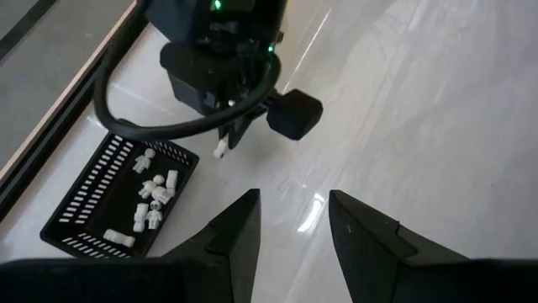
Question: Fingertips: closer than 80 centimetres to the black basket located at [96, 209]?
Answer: yes

